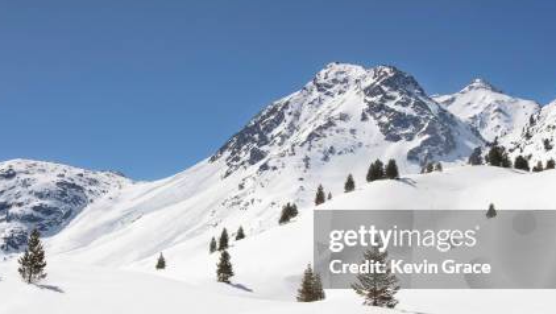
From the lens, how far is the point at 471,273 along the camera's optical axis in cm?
7022

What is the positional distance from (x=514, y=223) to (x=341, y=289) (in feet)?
99.3

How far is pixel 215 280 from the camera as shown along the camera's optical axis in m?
74.1

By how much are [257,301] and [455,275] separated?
39.0 meters

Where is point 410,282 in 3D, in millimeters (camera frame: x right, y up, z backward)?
(16734, -15958, -69141)

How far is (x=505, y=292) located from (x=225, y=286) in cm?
3839

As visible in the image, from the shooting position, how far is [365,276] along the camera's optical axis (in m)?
33.7

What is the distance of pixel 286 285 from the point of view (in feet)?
246

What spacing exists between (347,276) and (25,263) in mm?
46835

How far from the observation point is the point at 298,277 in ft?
251

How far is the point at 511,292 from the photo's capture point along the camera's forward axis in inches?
1594

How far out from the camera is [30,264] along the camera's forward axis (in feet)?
127

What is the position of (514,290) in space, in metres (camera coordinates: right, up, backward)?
(17.71, -10.05, -41.46)

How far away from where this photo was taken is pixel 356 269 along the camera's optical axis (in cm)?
7759

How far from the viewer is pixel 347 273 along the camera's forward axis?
76.5 m

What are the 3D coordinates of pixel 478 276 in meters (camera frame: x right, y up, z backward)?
(25.04, -14.91, -68.74)
